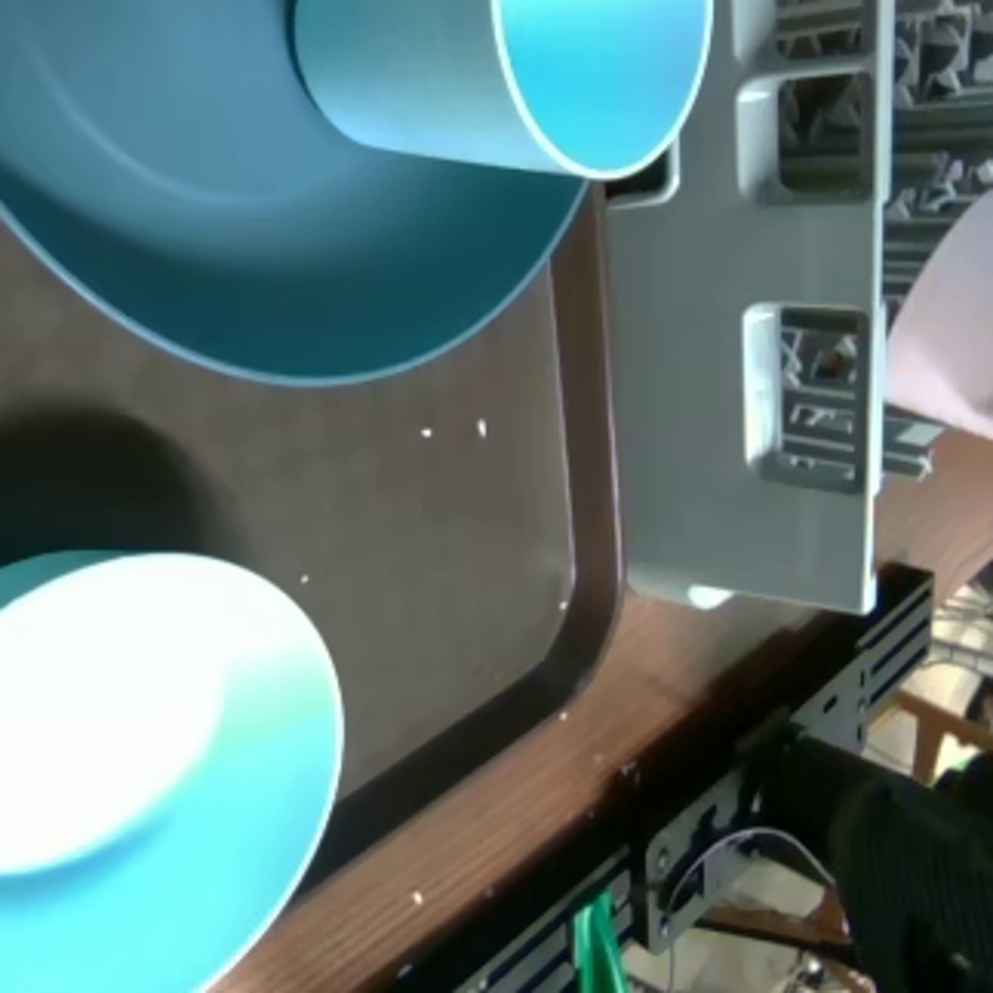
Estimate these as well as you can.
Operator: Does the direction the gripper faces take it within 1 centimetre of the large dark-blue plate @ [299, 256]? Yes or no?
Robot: No
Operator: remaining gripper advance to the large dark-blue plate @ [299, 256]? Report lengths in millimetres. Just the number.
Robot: 200
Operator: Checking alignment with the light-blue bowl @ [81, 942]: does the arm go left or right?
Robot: left
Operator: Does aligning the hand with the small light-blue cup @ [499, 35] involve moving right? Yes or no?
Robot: Yes
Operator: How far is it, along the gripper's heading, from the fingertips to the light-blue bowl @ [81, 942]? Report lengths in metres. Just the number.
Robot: 0.105
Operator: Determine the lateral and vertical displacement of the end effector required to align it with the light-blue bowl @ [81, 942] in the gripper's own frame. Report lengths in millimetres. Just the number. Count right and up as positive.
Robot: [-76, -146]
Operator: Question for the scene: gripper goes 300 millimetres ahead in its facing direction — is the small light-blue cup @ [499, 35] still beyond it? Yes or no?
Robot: No
